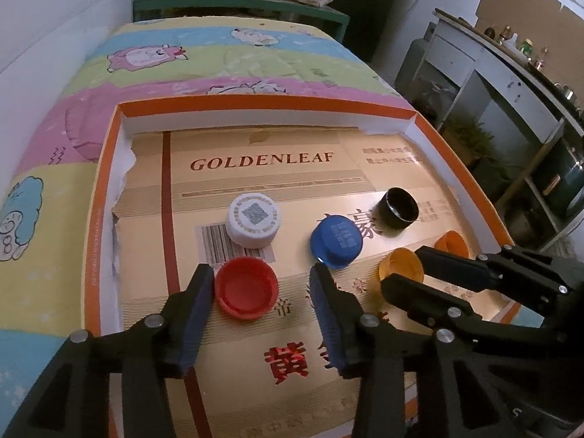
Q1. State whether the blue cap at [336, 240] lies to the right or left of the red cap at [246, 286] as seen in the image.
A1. right

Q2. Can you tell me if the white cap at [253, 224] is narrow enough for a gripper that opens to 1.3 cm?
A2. nope

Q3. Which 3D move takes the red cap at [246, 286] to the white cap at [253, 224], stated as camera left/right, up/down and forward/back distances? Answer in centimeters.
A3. 0.3 cm to the right, 2.9 cm up and 1.4 cm forward

